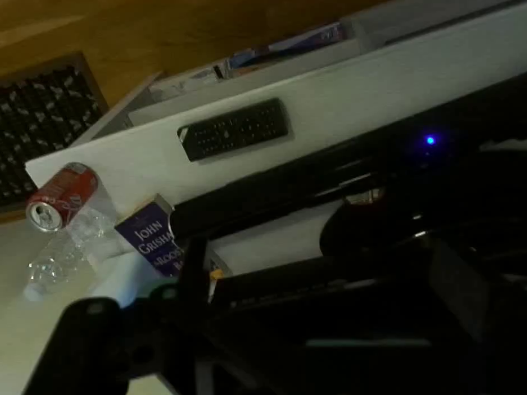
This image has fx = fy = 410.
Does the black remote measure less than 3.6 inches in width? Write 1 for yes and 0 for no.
1
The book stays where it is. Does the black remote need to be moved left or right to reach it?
left
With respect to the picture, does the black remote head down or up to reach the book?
down
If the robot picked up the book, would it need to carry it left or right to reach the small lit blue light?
right
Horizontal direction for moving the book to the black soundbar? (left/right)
right
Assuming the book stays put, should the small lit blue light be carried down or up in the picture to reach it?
down
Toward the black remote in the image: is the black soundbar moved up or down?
up
